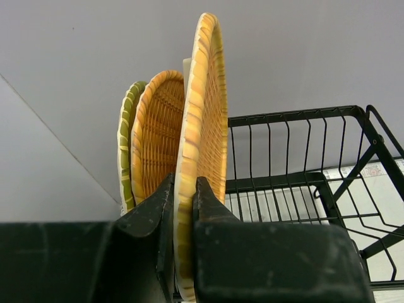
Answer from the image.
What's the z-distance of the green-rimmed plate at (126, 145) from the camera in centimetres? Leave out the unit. 16.1
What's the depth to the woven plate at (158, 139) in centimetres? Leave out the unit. 21.0
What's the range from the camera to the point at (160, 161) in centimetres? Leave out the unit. 21.3
